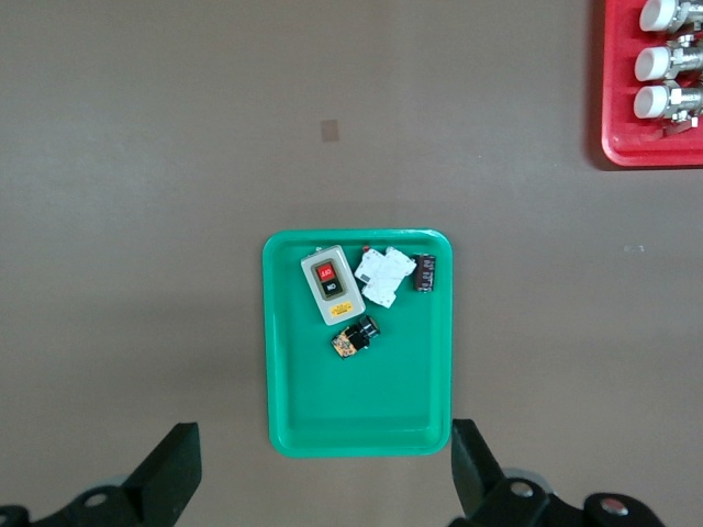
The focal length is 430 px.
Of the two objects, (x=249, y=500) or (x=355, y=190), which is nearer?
(x=355, y=190)

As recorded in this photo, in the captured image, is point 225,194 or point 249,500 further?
point 249,500

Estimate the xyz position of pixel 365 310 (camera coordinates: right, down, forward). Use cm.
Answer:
(1.4, 5.7, 58.4)

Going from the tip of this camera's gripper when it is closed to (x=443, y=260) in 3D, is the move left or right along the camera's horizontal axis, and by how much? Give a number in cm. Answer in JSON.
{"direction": "right", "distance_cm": 13.5}

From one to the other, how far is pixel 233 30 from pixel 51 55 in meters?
0.25

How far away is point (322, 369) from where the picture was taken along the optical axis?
634mm

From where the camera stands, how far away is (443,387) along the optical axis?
627 millimetres

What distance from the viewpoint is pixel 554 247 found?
61.9cm

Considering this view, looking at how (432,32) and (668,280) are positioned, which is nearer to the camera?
(432,32)

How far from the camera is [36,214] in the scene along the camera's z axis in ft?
1.99

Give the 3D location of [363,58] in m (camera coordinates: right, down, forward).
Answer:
(0.011, -0.290, 0.586)

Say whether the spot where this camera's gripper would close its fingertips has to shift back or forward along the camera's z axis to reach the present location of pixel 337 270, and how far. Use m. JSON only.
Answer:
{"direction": "forward", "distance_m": 0.409}

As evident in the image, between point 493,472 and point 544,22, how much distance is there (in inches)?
25.69

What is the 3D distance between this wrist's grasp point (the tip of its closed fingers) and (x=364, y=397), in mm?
494

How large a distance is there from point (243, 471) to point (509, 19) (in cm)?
76.5

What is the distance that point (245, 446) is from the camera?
648mm

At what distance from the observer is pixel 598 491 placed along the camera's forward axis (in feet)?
2.17

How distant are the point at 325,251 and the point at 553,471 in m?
0.49

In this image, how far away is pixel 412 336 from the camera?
24.76 inches

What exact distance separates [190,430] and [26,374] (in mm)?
659

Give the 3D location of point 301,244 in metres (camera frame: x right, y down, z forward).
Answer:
(-0.076, -0.034, 0.605)

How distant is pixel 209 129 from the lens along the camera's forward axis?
594 mm

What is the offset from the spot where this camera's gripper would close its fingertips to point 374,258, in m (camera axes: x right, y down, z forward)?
(0.036, -0.076, 0.423)

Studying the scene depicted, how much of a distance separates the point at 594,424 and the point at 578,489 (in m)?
0.11

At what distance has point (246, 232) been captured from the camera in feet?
2.00
